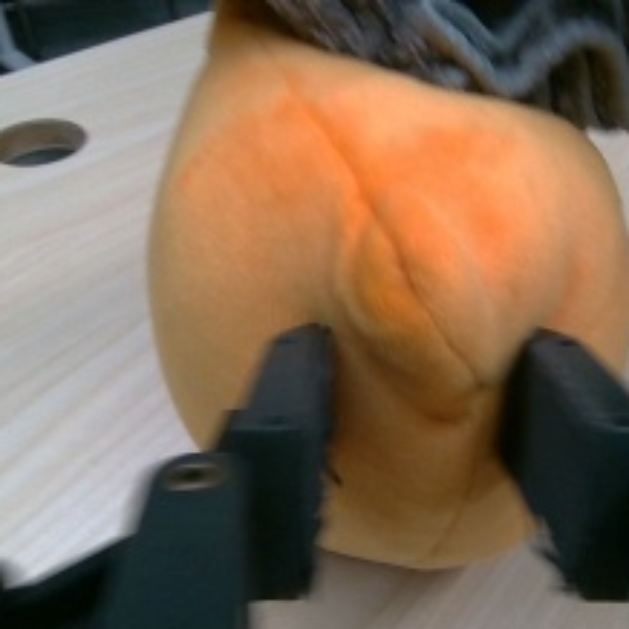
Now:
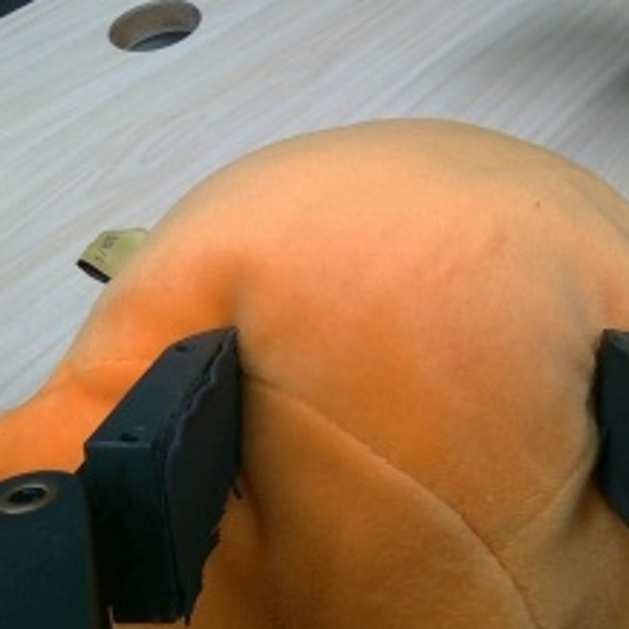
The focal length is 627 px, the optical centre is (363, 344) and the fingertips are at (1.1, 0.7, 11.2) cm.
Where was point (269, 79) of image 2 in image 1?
[148, 205]
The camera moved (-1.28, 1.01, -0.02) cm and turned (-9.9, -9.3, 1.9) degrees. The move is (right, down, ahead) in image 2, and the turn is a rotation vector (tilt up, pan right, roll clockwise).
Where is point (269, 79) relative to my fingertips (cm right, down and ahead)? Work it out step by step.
Match in image 1: (148, 205)
Lens distortion: small
With the camera's turn undone = (148, 205) rotated by (9.9, 9.3, -1.9) degrees = (242, 100)
Parallax in x = 242 − 269 = -27 px
Pixels from centre = 242 − 363 = -121 px
Depth = (focal length × move right − pixels from centre × move ahead) ÷ parallax = (627 × (-1.28) − (-121) × (-0.02)) ÷ (-27) = (-802.56 − 2.42) ÷ (-27) = -804.98 ÷ (-27) = 29.8 cm
Right of the camera = (x − centre x) × depth ÷ focal length = (269 − 363) × 29.8 ÷ 627 = -4.5 cm
Down from the camera = (y − centre y) × depth ÷ focal length = (79 − 344) × 29.8 ÷ 627 = -12.6 cm
Offset = (right, down, depth) − fingertips = (-4.5, -12.6, 29.8) − (1.1, 0.7, 11.2) = (-5.6, -13.3, 18.6) cm
Between the fingers? no
